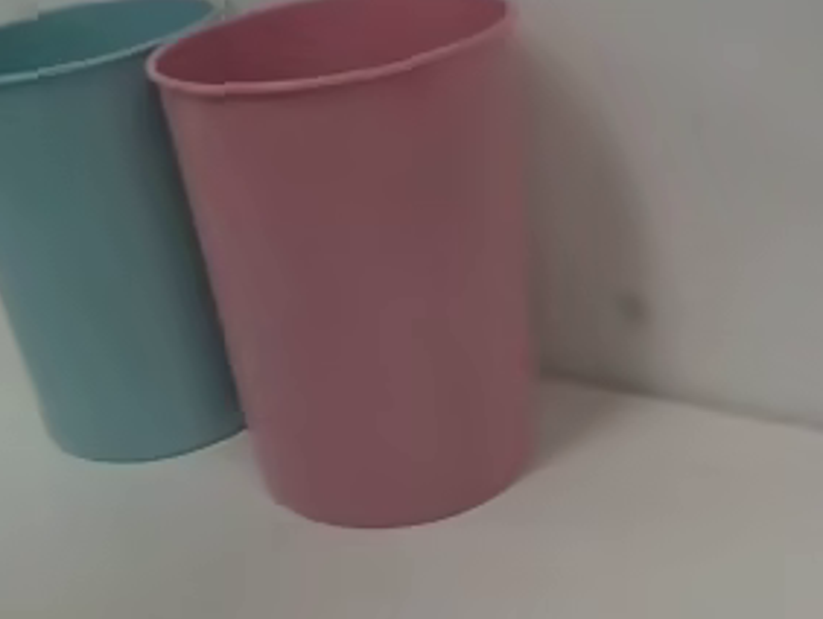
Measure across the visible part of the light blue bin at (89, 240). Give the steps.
Real span ≈ 26.0 cm
Opposite edges: (66, 11), (89, 460)
Span in the image = √((89 - 66)² + (460 - 11)²) = 450 px
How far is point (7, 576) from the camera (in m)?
0.572
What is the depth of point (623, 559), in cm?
51.3
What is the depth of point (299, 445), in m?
0.552
